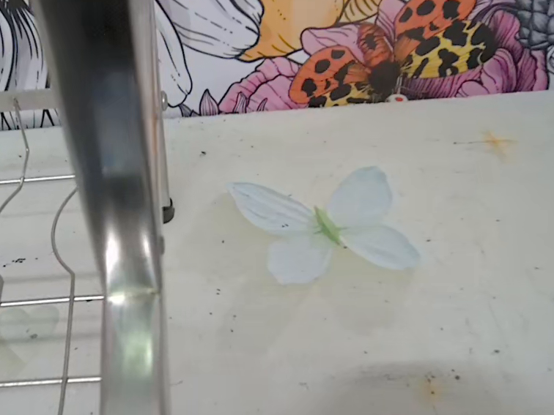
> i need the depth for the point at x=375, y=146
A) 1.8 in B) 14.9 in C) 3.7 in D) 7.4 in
B
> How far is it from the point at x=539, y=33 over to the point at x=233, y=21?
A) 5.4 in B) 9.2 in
B
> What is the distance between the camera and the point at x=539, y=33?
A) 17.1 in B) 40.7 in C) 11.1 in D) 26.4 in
A
